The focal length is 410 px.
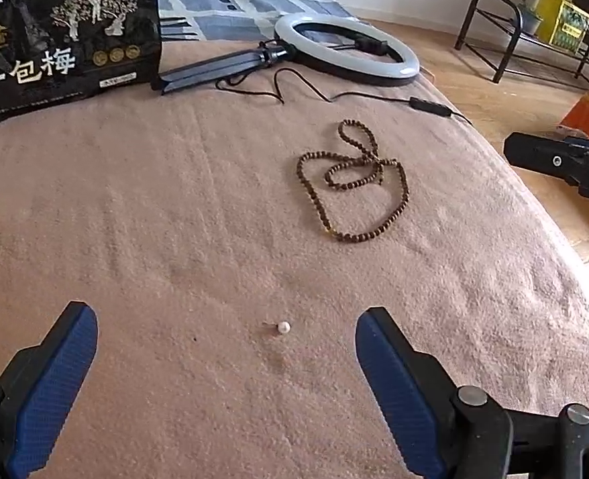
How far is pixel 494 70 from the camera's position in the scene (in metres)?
1.790

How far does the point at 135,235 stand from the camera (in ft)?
1.025

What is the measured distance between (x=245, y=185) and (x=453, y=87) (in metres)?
1.420

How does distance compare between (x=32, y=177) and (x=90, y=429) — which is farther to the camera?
(x=32, y=177)

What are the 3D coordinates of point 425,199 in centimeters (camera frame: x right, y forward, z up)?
(14.2, 42.8, 4.0)

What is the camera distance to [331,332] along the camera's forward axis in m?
0.301

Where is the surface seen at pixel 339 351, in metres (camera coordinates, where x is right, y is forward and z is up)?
(0.034, 0.293, -0.081)

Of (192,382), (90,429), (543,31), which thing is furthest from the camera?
(543,31)

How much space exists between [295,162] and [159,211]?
5.98 inches

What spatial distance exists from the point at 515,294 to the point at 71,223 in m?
0.418

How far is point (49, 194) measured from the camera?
1.028ft

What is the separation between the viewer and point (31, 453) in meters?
0.062

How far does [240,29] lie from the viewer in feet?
2.111

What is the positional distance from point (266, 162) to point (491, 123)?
4.185 ft

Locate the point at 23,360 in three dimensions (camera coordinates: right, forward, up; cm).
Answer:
(-6.1, 7.7, -3.0)

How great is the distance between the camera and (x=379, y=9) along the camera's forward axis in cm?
179.0

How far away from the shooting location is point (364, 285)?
335mm

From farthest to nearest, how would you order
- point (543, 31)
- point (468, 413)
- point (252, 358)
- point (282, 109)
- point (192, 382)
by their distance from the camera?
point (543, 31) → point (282, 109) → point (252, 358) → point (192, 382) → point (468, 413)

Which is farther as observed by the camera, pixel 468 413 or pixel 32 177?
pixel 32 177

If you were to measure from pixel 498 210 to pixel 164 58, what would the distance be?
46.4 centimetres

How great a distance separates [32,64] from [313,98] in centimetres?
34.4

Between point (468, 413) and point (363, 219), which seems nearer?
point (468, 413)

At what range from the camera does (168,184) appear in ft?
1.170
